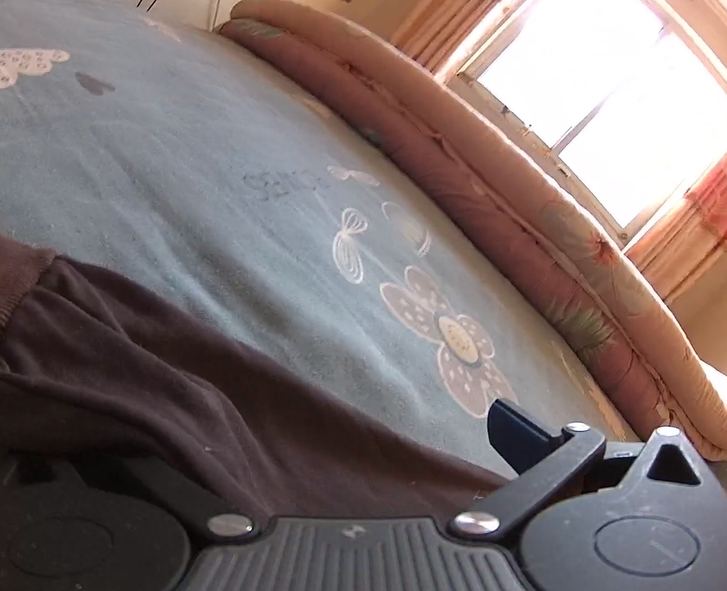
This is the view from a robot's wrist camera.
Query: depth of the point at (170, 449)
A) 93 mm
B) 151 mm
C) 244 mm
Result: A) 93 mm
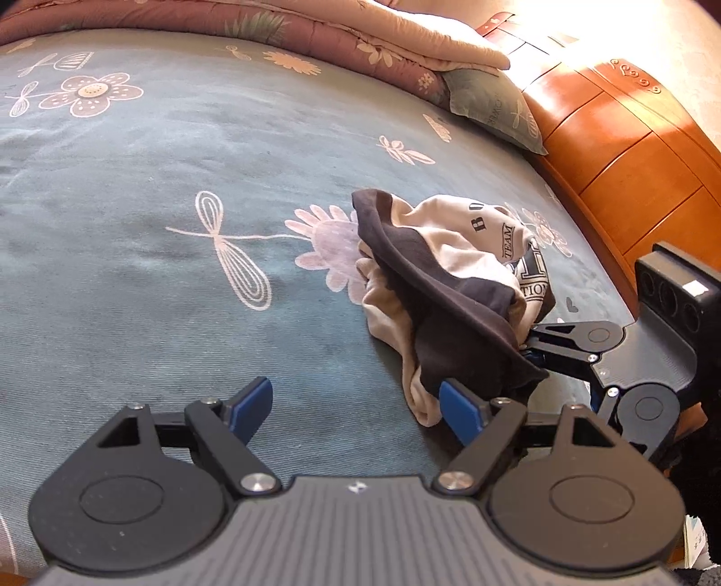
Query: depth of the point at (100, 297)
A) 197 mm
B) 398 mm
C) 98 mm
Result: A) 197 mm
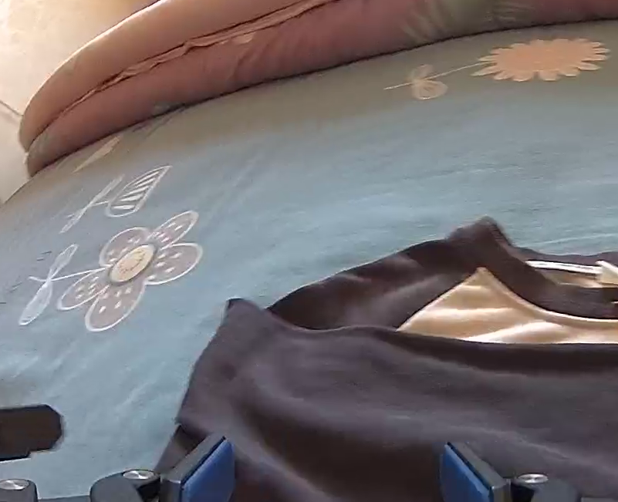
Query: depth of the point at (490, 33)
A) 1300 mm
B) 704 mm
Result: B) 704 mm
